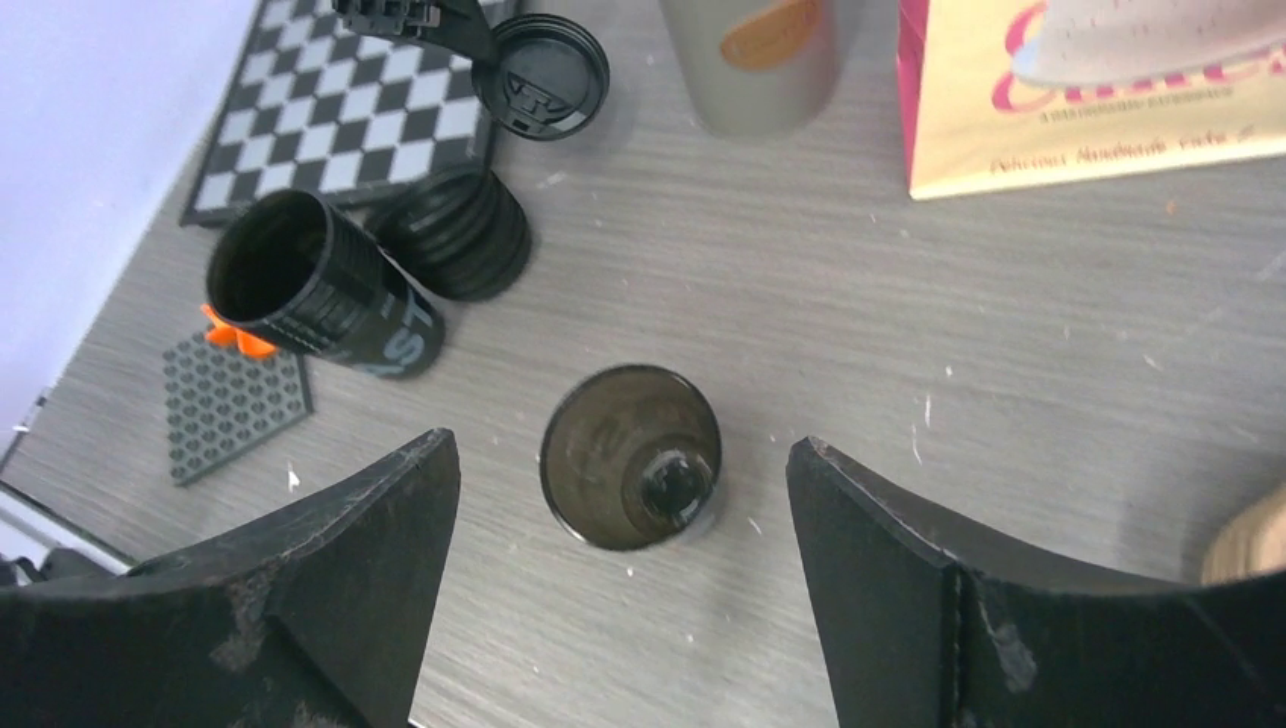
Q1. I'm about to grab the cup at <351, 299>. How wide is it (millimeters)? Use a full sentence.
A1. The real-world width of the cup at <351, 299> is close to 79 mm.

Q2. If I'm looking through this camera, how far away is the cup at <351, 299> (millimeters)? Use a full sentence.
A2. In camera coordinates, the cup at <351, 299> has a depth of 375 mm.

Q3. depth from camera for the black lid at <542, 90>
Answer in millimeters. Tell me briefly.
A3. The depth of the black lid at <542, 90> is 441 mm.

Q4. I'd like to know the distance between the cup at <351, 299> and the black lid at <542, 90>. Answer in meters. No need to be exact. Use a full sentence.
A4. The direct distance between the cup at <351, 299> and the black lid at <542, 90> works out to 0.19 m.

